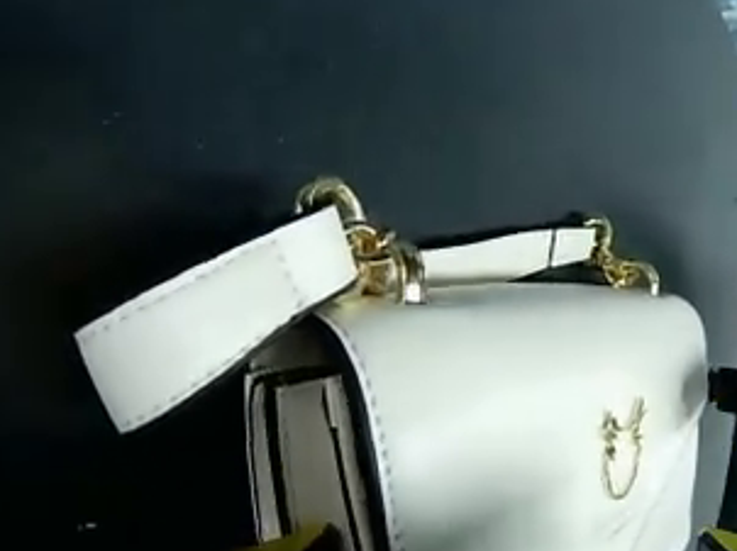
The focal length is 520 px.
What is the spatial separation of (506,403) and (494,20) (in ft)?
0.49

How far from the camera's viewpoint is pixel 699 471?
415 millimetres

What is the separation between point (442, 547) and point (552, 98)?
0.19 metres

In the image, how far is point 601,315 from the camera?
0.15 meters

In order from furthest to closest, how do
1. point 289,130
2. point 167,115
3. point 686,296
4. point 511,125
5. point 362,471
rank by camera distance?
point 686,296 > point 511,125 > point 289,130 > point 167,115 > point 362,471

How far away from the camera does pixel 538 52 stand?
20.0 centimetres

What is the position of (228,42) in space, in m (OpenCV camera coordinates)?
(-0.038, -0.057, 0.116)

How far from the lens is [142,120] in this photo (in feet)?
0.34

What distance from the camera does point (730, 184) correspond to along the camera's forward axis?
1.487 ft

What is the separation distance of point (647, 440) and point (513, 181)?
10.8 centimetres

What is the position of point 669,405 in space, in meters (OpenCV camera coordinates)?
(0.114, 0.049, 0.169)

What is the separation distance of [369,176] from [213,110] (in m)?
0.05

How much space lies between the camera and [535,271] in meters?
0.19

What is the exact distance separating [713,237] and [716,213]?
0.03m

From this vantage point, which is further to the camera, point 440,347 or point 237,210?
point 237,210

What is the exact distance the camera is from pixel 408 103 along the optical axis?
155mm

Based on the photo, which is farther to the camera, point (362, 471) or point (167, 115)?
point (167, 115)

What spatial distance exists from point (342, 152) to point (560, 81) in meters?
0.13

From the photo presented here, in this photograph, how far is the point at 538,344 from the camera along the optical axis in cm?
11.8

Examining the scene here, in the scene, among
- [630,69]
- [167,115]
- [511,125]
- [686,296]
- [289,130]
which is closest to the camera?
[167,115]

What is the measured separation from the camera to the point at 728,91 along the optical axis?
45.5 centimetres

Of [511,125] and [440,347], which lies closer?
[440,347]

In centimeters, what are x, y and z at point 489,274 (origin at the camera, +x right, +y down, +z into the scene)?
(4.1, -0.1, 17.4)
